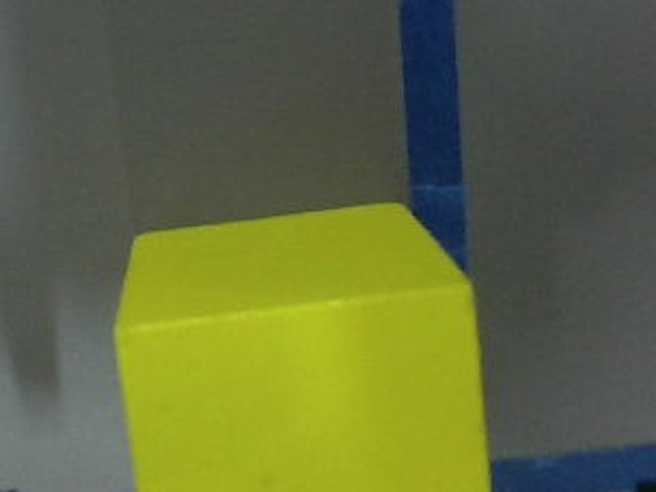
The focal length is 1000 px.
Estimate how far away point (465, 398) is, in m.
0.139
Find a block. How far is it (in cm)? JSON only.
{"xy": [303, 372], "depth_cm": 13.8}
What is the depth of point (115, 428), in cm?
19.1
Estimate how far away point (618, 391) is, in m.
0.194
